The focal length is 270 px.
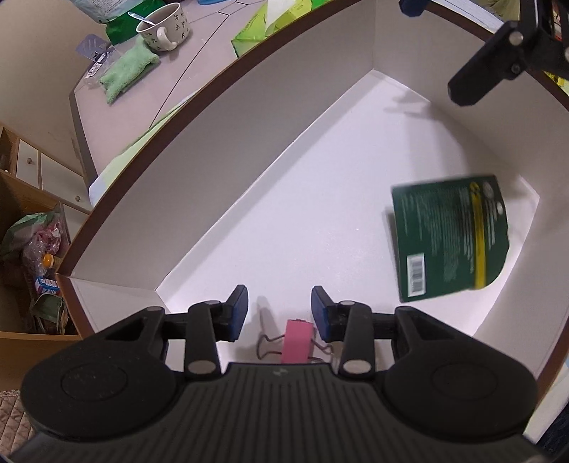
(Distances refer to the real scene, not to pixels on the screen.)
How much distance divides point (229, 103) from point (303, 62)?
7.0 centimetres

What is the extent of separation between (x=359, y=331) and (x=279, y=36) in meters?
0.175

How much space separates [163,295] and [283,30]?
0.797 ft

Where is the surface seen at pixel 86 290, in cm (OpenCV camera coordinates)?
(-13.2, 4.3, 14.2)

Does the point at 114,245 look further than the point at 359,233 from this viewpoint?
No

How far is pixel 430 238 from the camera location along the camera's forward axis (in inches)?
6.91

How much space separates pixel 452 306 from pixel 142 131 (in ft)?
1.342

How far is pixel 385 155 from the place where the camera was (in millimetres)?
226

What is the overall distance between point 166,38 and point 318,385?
0.460 metres

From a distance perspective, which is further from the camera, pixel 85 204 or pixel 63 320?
pixel 85 204

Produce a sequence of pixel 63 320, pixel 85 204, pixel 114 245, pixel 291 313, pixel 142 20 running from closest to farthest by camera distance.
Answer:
pixel 114 245 → pixel 291 313 → pixel 142 20 → pixel 63 320 → pixel 85 204

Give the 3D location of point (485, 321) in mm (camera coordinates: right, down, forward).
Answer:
(174, 79, 164)

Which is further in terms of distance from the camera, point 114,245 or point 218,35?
point 218,35

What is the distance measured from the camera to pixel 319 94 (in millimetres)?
220

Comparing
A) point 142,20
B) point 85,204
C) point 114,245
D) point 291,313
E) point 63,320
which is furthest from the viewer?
point 85,204

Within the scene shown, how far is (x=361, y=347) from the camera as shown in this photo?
0.224 feet

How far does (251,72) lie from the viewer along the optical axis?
0.150m

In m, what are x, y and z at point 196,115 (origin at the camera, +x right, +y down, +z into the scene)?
(-0.050, -0.067, 0.144)

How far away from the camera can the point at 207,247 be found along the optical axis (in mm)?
235

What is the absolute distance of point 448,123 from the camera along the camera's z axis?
221mm

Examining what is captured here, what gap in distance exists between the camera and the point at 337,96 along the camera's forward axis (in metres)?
0.246

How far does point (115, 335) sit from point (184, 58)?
0.423 metres

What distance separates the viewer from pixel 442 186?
0.556 ft
